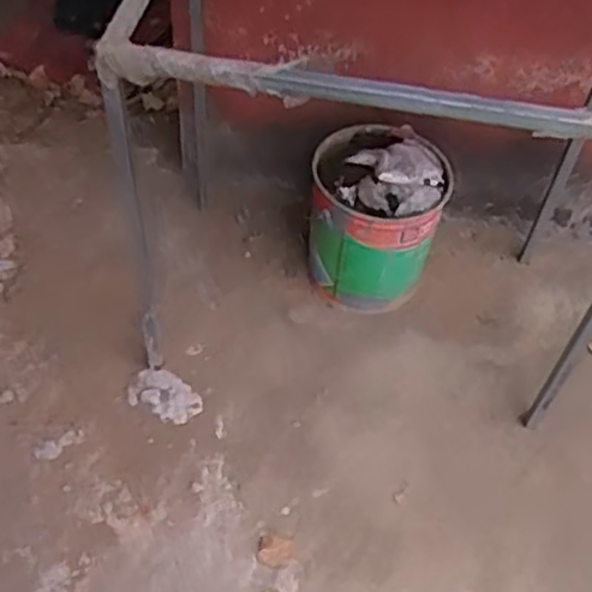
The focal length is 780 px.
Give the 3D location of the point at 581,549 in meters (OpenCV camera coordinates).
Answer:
(0.537, 0.475, 1.485)

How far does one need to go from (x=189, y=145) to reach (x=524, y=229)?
0.922m

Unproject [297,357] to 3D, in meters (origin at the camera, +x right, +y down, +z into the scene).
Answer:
(0.003, 0.138, 1.770)

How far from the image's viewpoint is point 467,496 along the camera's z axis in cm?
155.4

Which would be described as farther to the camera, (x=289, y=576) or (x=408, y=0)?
(x=408, y=0)

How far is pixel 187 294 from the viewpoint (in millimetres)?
1860

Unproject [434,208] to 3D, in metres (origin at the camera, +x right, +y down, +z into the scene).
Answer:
(0.294, -0.187, 1.660)

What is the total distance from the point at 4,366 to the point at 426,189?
0.988 meters

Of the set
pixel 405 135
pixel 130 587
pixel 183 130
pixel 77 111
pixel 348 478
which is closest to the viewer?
pixel 130 587

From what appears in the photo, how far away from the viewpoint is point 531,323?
6.283ft

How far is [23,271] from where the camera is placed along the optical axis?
1961mm

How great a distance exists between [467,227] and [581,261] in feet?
0.997

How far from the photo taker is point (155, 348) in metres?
1.673

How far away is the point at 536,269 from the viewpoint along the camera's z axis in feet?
6.608

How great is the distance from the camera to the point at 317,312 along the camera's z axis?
1.849 metres

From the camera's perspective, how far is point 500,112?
106.9cm

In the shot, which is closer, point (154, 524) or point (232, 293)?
point (154, 524)

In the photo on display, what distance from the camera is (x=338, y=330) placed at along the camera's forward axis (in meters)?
1.810

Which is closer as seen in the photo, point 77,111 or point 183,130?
point 183,130

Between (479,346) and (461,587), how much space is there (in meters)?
0.603

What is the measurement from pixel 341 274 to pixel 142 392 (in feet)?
1.681

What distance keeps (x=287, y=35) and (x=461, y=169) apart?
589 millimetres

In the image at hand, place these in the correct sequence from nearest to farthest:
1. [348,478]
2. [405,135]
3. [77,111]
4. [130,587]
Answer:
[130,587]
[348,478]
[405,135]
[77,111]
